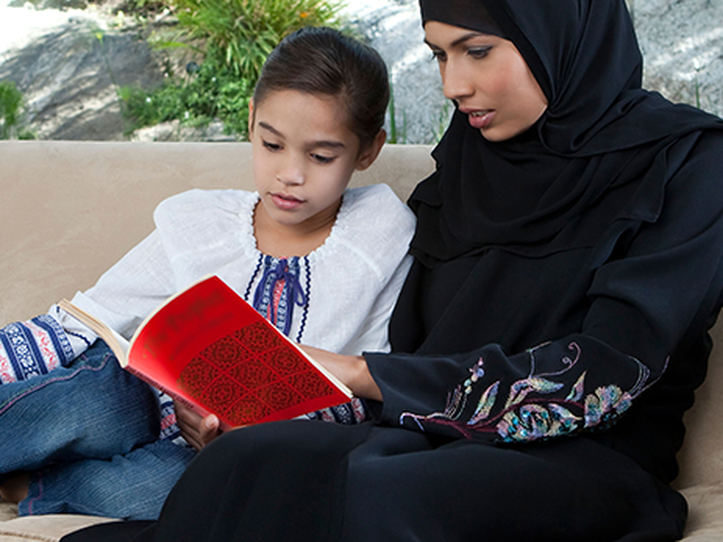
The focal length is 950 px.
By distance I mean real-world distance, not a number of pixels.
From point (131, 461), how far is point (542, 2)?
0.90 metres

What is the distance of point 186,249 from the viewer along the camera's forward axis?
1.63 metres

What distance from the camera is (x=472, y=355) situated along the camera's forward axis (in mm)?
1207

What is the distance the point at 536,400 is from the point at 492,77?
0.50 m

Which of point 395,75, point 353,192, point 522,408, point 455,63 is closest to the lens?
point 522,408

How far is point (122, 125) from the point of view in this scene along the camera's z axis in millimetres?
6475

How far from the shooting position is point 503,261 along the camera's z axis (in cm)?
142

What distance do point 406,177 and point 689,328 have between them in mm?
724

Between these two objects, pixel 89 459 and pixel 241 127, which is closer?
pixel 89 459

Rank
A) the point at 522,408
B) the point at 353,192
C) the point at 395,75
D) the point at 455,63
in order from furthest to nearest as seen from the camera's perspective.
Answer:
the point at 395,75 → the point at 353,192 → the point at 455,63 → the point at 522,408

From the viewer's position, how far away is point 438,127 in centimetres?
603

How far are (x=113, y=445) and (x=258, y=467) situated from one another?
19.5 inches

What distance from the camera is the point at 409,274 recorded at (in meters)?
1.58

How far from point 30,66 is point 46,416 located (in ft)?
19.0

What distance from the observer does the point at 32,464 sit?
137 cm

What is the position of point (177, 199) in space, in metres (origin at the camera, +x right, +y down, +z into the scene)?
(-0.33, -0.13, 1.71)

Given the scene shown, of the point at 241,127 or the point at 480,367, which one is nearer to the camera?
the point at 480,367

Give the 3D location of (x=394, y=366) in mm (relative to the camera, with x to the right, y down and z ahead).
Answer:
(41, 120, 1204)

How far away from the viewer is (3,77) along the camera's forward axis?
258 inches

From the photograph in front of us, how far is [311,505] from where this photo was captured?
963mm

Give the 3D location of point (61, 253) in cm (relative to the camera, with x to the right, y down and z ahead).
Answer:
(-62, -4, 192)

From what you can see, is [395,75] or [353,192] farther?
[395,75]

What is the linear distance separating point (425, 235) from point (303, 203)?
212 mm
